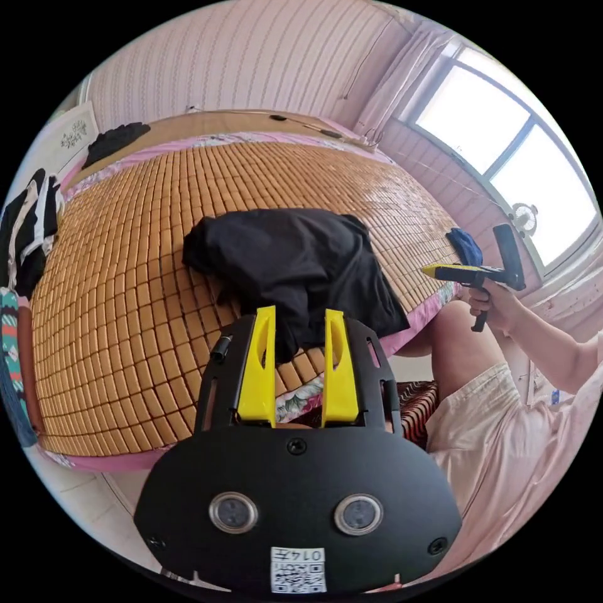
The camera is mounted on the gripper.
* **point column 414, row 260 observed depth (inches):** 17.0
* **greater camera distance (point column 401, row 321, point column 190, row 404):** point column 401, row 321
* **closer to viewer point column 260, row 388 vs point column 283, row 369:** point column 260, row 388
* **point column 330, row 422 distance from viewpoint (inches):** 2.4
